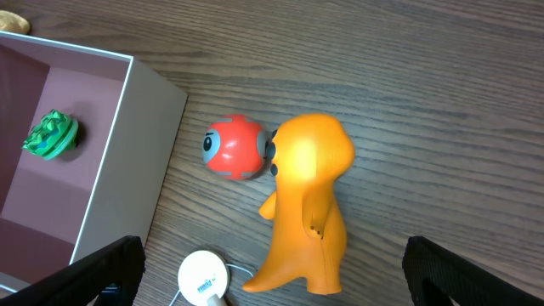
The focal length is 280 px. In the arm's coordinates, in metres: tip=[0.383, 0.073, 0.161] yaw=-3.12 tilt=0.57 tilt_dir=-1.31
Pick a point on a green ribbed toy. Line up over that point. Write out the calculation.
Green ribbed toy: pixel (52, 137)
Spot straight below the gripper: (292, 217)
Offset right in the picture ≈ -0.244 m
Offset up in the picture ≈ 0.071 m
Picture right, in the arm's axes = (cos(yaw), sin(yaw)) = (cos(-3.12), sin(-3.12)) = (-1.000, -0.022)
Picture up, in the arm's axes = (-sin(yaw), cos(yaw)) = (0.022, -1.000)
Move = offset right × picture right + offset up × picture up = -0.244 × (-1.000, -0.022) + 0.071 × (0.022, -1.000) = (0.246, -0.066) m
New position = tip + move = (0.383, 0.073) + (0.246, -0.066) = (0.629, 0.007) m
Distance to move = √(0.246² + (-0.066)²) = 0.255 m
Lined up already (within 0.02 m)? 0.255 ≥ 0.02, so no
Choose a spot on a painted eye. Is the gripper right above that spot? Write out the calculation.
Painted eye: pixel (212, 138)
Spot straight below the gripper: (292, 217)
Offset right in the picture ≈ -0.066 m
Offset up in the picture ≈ 0.061 m
Picture right, in the arm's axes = (cos(yaw), sin(yaw)) = (cos(-3.12), sin(-3.12)) = (-1.000, -0.022)
Picture up, in the arm's axes = (-sin(yaw), cos(yaw)) = (0.022, -1.000)
Move = offset right × picture right + offset up × picture up = -0.066 × (-1.000, -0.022) + 0.061 × (0.022, -1.000) = (0.067, -0.060) m
New position = tip + move = (0.383, 0.073) + (0.067, -0.060) = (0.450, 0.013) m
Distance to move = √(0.067² + (-0.060)²) = 0.090 m
Lined up (within 0.02 m)? 0.090 ≥ 0.02, so no
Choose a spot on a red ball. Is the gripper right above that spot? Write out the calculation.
Red ball: pixel (235, 138)
Spot straight below the gripper: (292, 217)
Offset right in the picture ≈ -0.048 m
Offset up in the picture ≈ 0.061 m
Picture right, in the arm's axes = (cos(yaw), sin(yaw)) = (cos(-3.12), sin(-3.12)) = (-1.000, -0.022)
Picture up, in the arm's axes = (-sin(yaw), cos(yaw)) = (0.022, -1.000)
Move = offset right × picture right + offset up × picture up = -0.048 × (-1.000, -0.022) + 0.061 × (0.022, -1.000) = (0.049, -0.060) m
New position = tip + move = (0.383, 0.073) + (0.049, -0.060) = (0.432, 0.013) m
Distance to move = √(0.049² + (-0.060)²) = 0.077 m
Lined up (within 0.02 m)? 0.077 ≥ 0.02, so no
